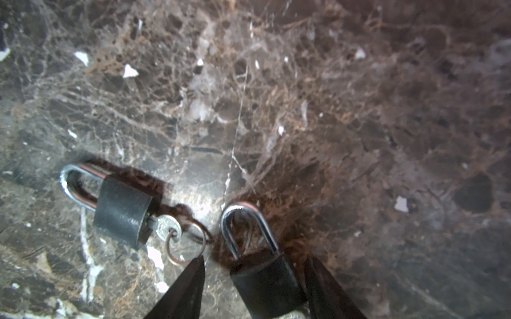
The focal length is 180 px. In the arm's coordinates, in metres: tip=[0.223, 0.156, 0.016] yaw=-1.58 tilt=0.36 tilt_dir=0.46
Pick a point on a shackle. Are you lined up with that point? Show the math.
Shackle: pixel (243, 206)
Spot straight below the gripper: (251, 267)
Error right in the image ≈ -0.004 m
Error up in the image ≈ 0.030 m
Image right, in the arm's axes = (cos(yaw), sin(yaw)) = (cos(-1.58), sin(-1.58)) = (-0.009, -1.000)
Image up, in the arm's axes = (-sin(yaw), cos(yaw)) = (1.000, -0.009)
Move = error right × image right + error up × image up = -0.004 × (-0.009, -1.000) + 0.030 × (1.000, -0.009) = (0.030, 0.004) m
Target = tip + move = (0.223, 0.156) + (0.030, 0.004) = (0.253, 0.160) m
Distance to move = √(0.030² + 0.004²) = 0.030 m
Lined up (within 0.02 m)? 0.030 ≥ 0.02, so no
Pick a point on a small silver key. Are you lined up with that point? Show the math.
Small silver key: pixel (162, 224)
Spot straight below the gripper: (251, 267)
Error right in the image ≈ -0.048 m
Error up in the image ≈ 0.021 m
Image right, in the arm's axes = (cos(yaw), sin(yaw)) = (cos(-1.58), sin(-1.58)) = (-0.009, -1.000)
Image up, in the arm's axes = (-sin(yaw), cos(yaw)) = (1.000, -0.009)
Move = error right × image right + error up × image up = -0.048 × (-0.009, -1.000) + 0.021 × (1.000, -0.009) = (0.021, 0.048) m
Target = tip + move = (0.223, 0.156) + (0.021, 0.048) = (0.244, 0.204) m
Distance to move = √(0.021² + 0.048²) = 0.052 m
Lined up (within 0.02 m)? 0.052 ≥ 0.02, so no
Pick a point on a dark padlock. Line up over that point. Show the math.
Dark padlock: pixel (123, 206)
Spot straight below the gripper: (251, 267)
Error right in the image ≈ -0.065 m
Error up in the image ≈ 0.030 m
Image right, in the arm's axes = (cos(yaw), sin(yaw)) = (cos(-1.58), sin(-1.58)) = (-0.009, -1.000)
Image up, in the arm's axes = (-sin(yaw), cos(yaw)) = (1.000, -0.009)
Move = error right × image right + error up × image up = -0.065 × (-0.009, -1.000) + 0.030 × (1.000, -0.009) = (0.031, 0.065) m
Target = tip + move = (0.223, 0.156) + (0.031, 0.065) = (0.254, 0.221) m
Distance to move = √(0.031² + 0.065²) = 0.072 m
Already lined up (within 0.02 m)? 0.072 ≥ 0.02, so no
